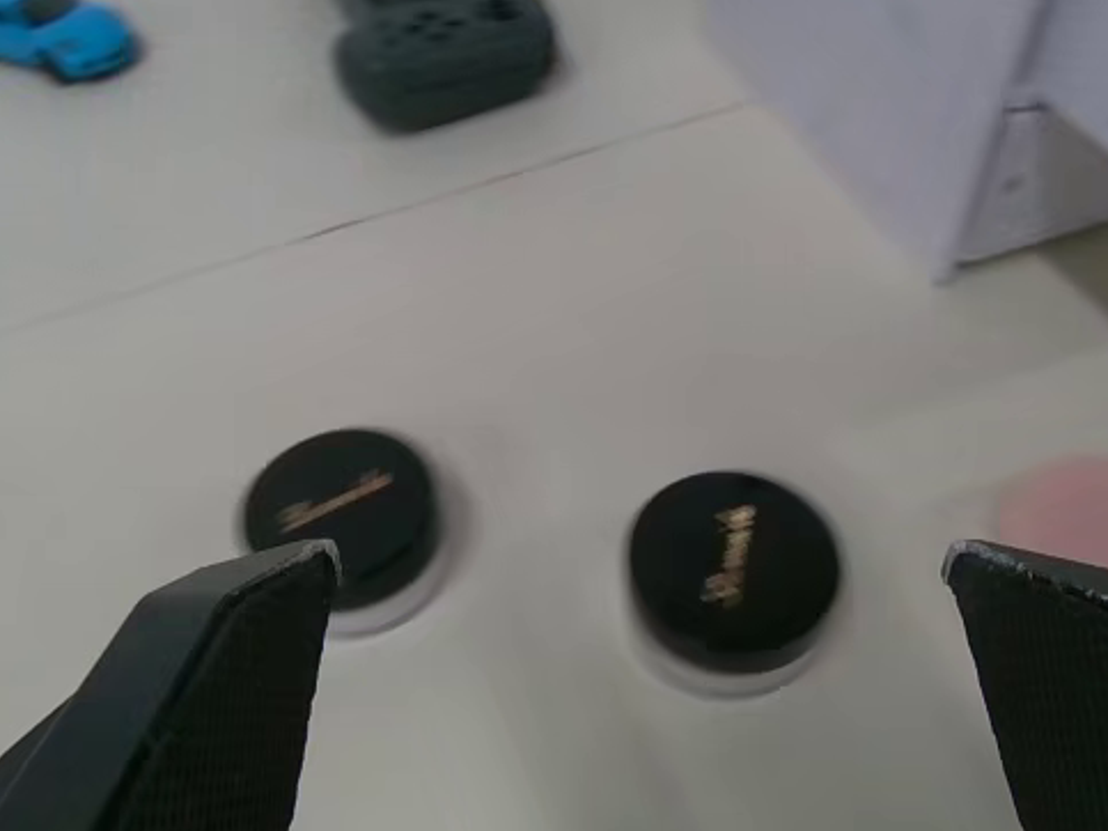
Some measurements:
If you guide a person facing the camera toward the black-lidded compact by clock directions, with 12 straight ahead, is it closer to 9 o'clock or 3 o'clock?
9 o'clock

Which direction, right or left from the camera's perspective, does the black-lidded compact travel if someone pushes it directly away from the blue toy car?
Right

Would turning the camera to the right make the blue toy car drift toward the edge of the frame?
Yes

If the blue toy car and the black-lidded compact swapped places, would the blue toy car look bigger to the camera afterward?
Yes

